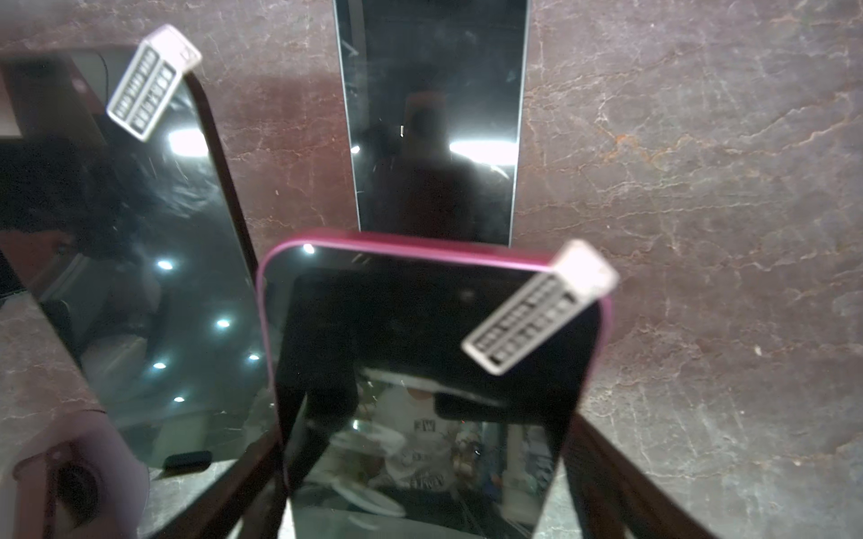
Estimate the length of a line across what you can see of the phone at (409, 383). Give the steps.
True size ≈ 6.6 cm
Edges: (273, 383), (584, 383)
Size in pixels = 584 − 273 = 311 px
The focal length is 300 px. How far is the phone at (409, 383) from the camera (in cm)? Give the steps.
Depth = focal length × true size / size in pixels = 300 × 6.6 / 311 = 6.4 cm
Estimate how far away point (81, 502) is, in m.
0.176
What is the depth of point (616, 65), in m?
0.237
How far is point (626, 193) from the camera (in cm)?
21.7
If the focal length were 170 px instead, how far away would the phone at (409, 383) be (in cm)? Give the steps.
Depth = focal length × true size / size in pixels = 170 × 6.6 / 311 = 3.6 cm
